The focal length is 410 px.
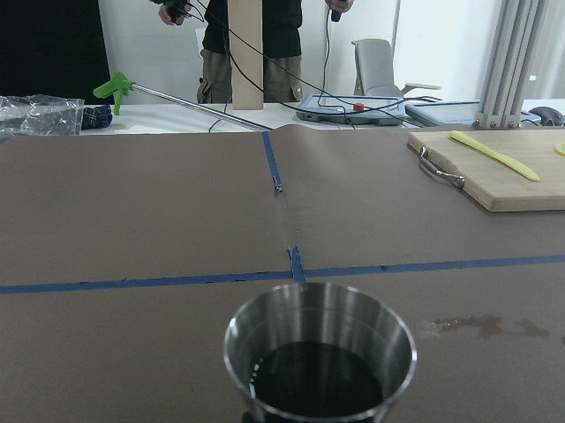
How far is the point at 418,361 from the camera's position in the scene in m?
0.25

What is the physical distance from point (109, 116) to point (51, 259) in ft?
2.69

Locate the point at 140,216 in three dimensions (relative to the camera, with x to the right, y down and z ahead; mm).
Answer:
(-144, 3, 416)

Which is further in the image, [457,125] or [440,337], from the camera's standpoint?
[457,125]

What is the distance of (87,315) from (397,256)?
24.6 centimetres

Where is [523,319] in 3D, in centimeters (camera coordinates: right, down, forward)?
(16.6, 7.3, 28.3)

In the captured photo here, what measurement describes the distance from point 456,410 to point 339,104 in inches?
41.55

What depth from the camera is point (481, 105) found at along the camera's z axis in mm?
688

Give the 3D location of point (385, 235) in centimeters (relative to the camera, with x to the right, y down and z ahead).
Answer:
(9.6, 2.1, 38.4)

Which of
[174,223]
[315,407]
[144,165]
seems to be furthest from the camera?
[144,165]

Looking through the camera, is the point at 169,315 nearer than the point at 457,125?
Yes

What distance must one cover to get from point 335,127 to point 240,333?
930 mm

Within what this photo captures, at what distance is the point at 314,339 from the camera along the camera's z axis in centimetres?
24.0

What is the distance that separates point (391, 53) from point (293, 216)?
2.14 metres

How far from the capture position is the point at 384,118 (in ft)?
3.56

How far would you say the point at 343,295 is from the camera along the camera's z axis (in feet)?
0.78

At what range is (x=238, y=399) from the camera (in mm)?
226

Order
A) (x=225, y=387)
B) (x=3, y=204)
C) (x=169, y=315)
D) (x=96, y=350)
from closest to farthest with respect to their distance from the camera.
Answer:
(x=225, y=387)
(x=96, y=350)
(x=169, y=315)
(x=3, y=204)

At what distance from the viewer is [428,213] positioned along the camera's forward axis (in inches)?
16.71

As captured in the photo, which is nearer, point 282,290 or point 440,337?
point 282,290

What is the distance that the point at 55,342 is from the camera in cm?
26.2

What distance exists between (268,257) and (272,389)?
5.74 inches

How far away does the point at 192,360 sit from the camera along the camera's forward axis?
0.25 m
